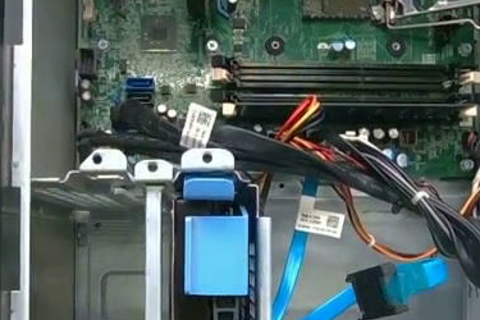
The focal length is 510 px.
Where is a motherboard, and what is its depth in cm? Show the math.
Position in the image: (240, 17)
Opposite edges: (80, 46), (474, 46)
Size in pixels = 474 − 80 = 394 px
Physical size ≈ 24.1 cm
Distance from the camera = focal length × physical size / size in pixels = 510 × 24.1 / 394 = 31.2 cm
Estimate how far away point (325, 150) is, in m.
0.256
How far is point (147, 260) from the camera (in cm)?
16.9
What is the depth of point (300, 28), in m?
0.311
